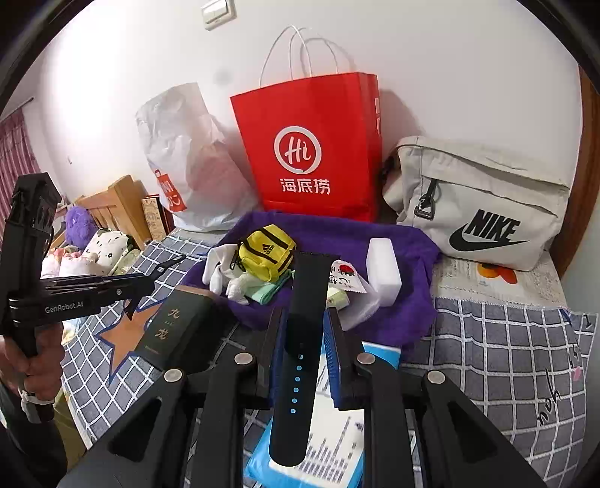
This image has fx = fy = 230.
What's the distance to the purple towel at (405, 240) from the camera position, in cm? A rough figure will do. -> 33 cm
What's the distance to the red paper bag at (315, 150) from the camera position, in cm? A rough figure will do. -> 33 cm
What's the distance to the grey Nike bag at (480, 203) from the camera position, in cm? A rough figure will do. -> 25 cm
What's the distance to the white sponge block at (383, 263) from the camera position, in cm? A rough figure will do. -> 27 cm
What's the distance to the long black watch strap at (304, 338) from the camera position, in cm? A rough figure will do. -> 12 cm
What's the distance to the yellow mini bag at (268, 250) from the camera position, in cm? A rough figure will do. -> 36 cm
